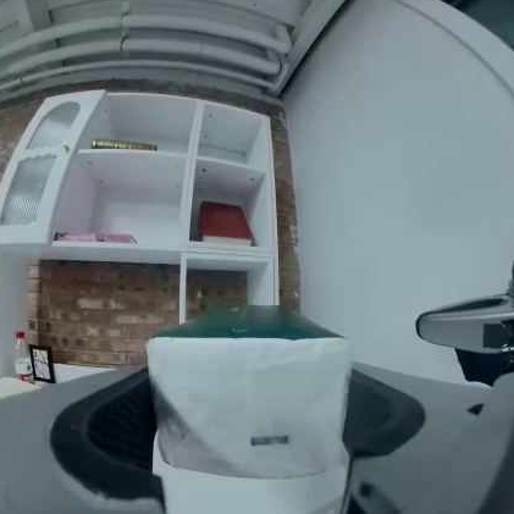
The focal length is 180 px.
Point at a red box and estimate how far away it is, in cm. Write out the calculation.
Pixel: (224, 224)
Endpoints: (197, 220), (250, 226)
Apparent size = √((250 - 197)² + (226 - 220)²) = 53 px
Real size ≈ 19.2 cm
Depth = focal length · real size / apparent size = 180 · 19.2 / 53 = 65.2 cm
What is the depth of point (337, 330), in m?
0.742
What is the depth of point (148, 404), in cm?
6.6
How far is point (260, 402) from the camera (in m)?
0.064
